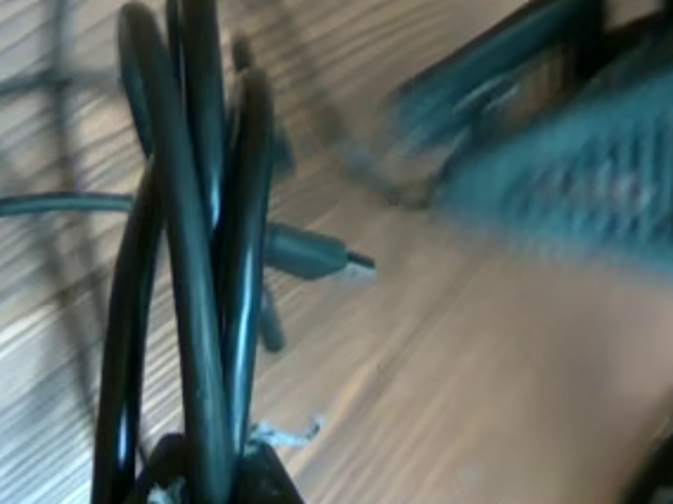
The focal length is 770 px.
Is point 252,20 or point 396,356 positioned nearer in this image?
point 252,20

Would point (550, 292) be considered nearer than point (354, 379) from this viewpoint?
No

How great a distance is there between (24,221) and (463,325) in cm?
23.5

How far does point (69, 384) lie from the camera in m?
0.267

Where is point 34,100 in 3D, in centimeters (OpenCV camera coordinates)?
(-10.4, -5.2, 25.2)

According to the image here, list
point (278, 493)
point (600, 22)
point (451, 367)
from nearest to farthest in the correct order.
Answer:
point (278, 493) → point (600, 22) → point (451, 367)

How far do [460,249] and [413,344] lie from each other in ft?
0.187

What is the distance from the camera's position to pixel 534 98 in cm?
23.8

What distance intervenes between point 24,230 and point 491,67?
0.528 ft

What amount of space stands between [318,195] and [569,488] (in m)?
0.252

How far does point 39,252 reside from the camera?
0.257 m

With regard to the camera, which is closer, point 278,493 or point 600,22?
point 278,493

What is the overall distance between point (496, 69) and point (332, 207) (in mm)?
126

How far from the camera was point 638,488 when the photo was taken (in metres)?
0.515

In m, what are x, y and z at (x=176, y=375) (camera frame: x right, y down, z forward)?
(-0.062, 0.047, 0.294)

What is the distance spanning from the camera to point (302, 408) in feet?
1.114

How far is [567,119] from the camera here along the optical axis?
0.574ft

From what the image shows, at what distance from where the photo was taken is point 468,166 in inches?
7.28

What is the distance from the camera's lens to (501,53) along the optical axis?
0.235m

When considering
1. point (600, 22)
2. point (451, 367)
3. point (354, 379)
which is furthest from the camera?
point (451, 367)

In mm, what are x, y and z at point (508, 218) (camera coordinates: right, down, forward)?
(39, -8, 184)

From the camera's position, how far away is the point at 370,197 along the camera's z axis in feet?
1.188
